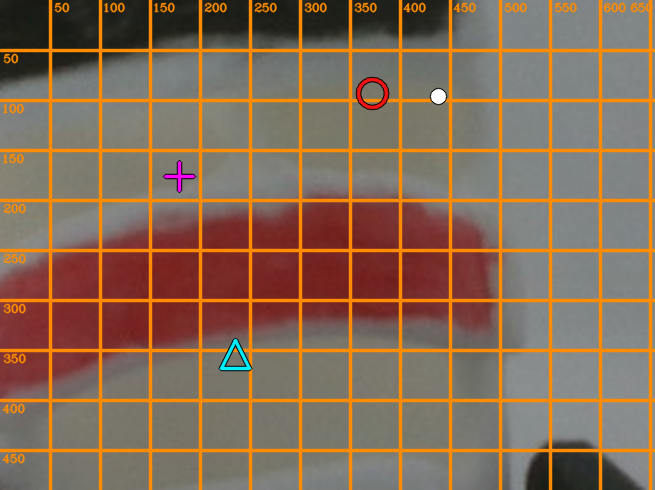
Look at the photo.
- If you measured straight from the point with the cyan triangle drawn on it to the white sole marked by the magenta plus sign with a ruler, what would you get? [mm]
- ~15 millimetres
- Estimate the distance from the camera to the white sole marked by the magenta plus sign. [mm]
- ~101 millimetres
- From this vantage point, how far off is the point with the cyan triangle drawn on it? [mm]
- ~97 millimetres
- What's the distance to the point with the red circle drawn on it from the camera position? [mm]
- ~103 millimetres
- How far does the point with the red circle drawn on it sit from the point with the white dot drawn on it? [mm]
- ~89 millimetres
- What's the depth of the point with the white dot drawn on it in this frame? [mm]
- ~190 millimetres
